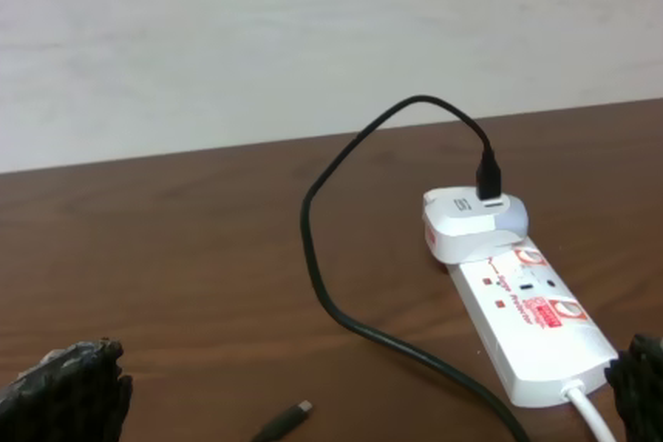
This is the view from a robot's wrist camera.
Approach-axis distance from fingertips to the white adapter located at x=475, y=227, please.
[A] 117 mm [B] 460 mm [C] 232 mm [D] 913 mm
[C] 232 mm
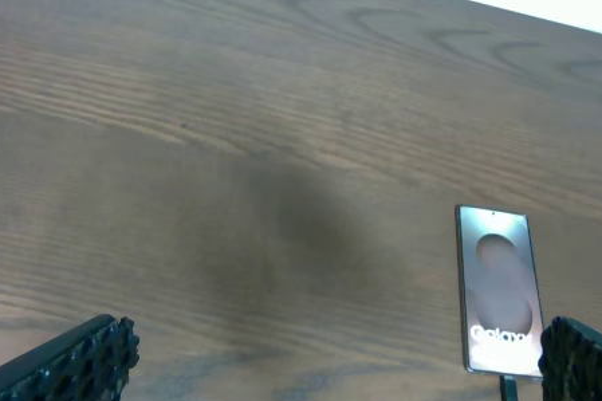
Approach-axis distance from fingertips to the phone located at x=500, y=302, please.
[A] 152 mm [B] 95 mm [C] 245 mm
[C] 245 mm
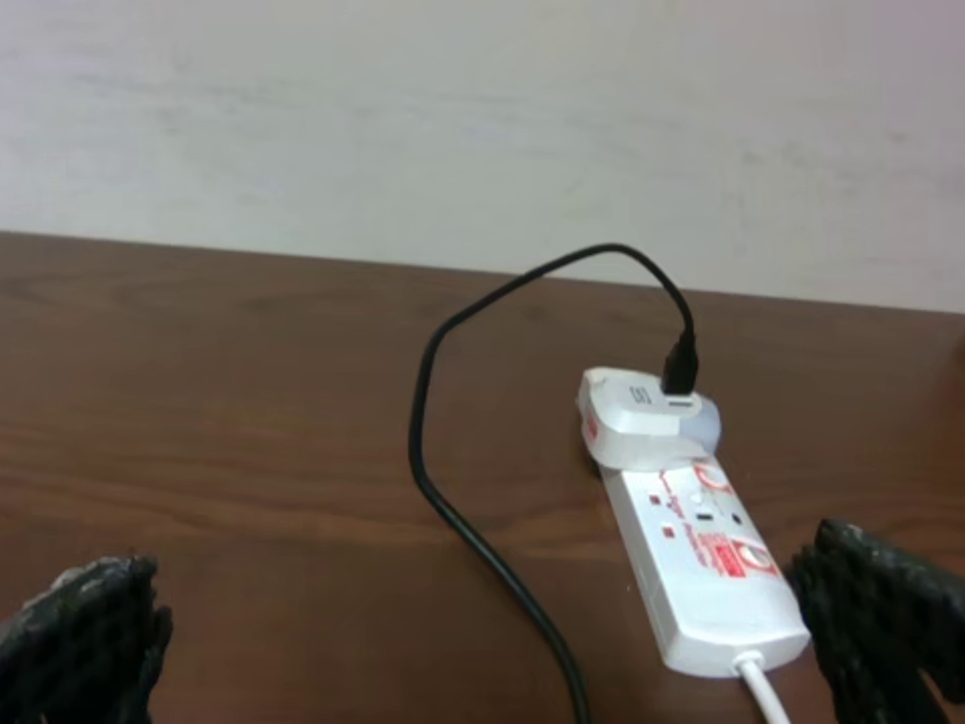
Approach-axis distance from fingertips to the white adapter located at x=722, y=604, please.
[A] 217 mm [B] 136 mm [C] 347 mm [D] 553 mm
[B] 136 mm
